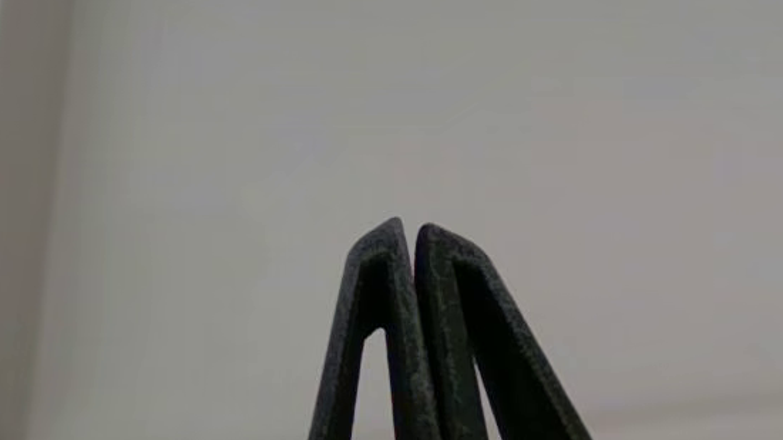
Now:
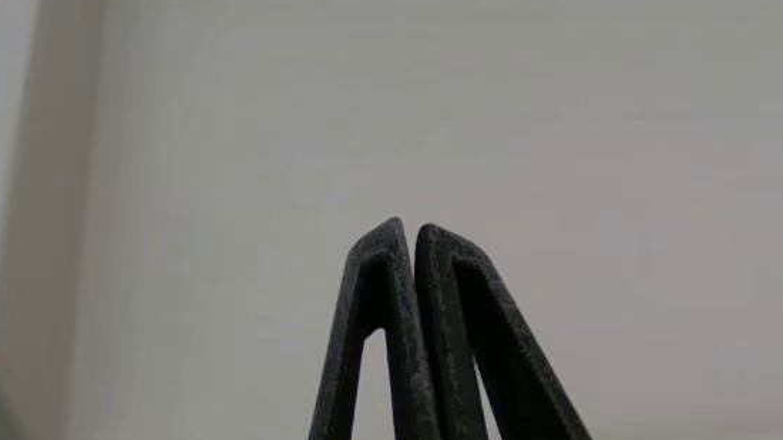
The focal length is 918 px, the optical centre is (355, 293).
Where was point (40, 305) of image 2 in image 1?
[4, 295]
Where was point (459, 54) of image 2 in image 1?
[429, 42]
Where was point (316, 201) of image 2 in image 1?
[285, 190]
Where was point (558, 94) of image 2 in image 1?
[528, 80]
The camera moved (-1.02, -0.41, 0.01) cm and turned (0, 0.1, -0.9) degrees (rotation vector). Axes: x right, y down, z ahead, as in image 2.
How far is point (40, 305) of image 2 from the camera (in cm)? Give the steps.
In image 1: (4, 295)
Lens distortion: small
With the camera's turn undone = (4, 295) rotated by (0, -0.1, 0.9) degrees = (2, 289)
Shift in x = 2 - 40 = -38 px
Pixels from centre = 2 - 355 = -353 px
Depth = (focal length × move right - pixels from centre × move ahead) / shift = (918 × (-1.02) - (-353) × 0.01) / (-38) = (-936.36 - (-3.53)) / (-38) = -932.83 / (-38) = 24.5 cm
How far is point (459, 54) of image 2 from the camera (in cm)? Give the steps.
In image 1: (429, 42)
Lens distortion: small
With the camera's turn undone = (429, 42) rotated by (0, -0.1, 0.9) degrees = (431, 43)
Shift in x = 431 - 459 = -28 px
Pixels from centre = 431 - 355 = 76 px
Depth = (focal length × move right - pixels from centre × move ahead) / shift = (918 × (-1.02) - 76 × 0.01) / (-28) = (-936.36 - 0.76) / (-28) = -937.12 / (-28) = 33.5 cm
